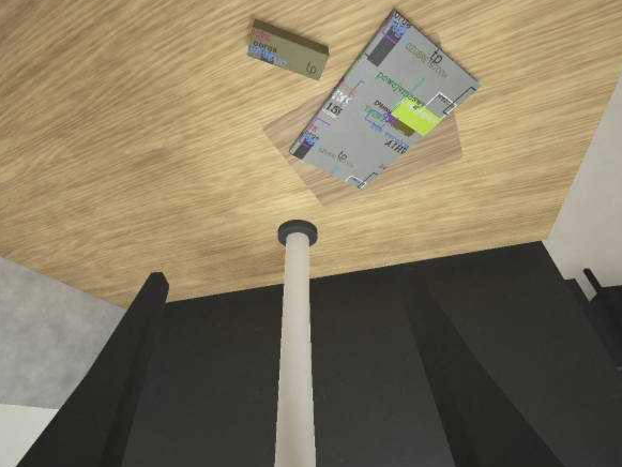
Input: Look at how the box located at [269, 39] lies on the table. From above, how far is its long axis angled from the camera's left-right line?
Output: 22°.
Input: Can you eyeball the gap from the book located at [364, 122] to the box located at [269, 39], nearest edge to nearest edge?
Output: 3.0 centimetres.
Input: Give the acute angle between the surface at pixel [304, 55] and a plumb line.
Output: 90°.
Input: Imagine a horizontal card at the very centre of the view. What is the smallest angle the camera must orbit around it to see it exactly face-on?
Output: 55°.
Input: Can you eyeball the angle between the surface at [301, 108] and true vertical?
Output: 88°.
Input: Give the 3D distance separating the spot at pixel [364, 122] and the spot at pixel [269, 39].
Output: 17.2 centimetres.
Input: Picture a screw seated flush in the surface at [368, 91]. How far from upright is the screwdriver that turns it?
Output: 0°.
